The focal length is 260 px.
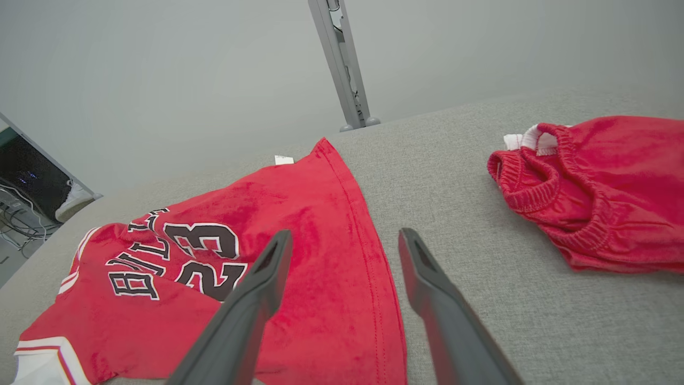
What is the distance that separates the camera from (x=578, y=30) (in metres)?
0.50

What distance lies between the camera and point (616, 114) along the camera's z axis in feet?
0.89

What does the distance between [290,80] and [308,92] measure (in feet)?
0.16

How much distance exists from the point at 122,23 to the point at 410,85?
26.02 inches

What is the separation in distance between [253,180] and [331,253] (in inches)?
5.91

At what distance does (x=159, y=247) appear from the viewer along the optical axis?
10.86 inches

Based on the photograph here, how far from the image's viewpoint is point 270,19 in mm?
538

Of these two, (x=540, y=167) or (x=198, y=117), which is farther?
(x=198, y=117)

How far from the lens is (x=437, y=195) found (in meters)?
0.25

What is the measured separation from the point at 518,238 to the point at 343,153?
23.2cm

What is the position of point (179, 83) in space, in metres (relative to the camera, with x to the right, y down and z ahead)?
(-0.400, -0.327, 0.639)

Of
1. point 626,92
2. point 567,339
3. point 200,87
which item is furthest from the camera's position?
point 200,87

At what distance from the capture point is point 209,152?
0.78 meters

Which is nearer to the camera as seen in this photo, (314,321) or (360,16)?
(314,321)

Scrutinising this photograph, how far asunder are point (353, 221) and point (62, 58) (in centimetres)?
87.5

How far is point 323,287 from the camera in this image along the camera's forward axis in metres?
0.21

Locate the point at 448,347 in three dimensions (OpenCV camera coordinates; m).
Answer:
(0.026, 0.032, 0.063)

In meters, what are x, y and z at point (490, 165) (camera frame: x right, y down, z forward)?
(0.133, -0.044, 0.232)

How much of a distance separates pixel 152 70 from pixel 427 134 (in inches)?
26.87

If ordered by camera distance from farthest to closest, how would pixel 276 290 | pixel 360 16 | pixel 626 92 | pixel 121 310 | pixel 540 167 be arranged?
1. pixel 360 16
2. pixel 626 92
3. pixel 121 310
4. pixel 540 167
5. pixel 276 290

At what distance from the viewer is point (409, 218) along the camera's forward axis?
0.24 m

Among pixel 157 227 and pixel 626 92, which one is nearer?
pixel 157 227

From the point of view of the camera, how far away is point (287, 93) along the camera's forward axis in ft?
2.11
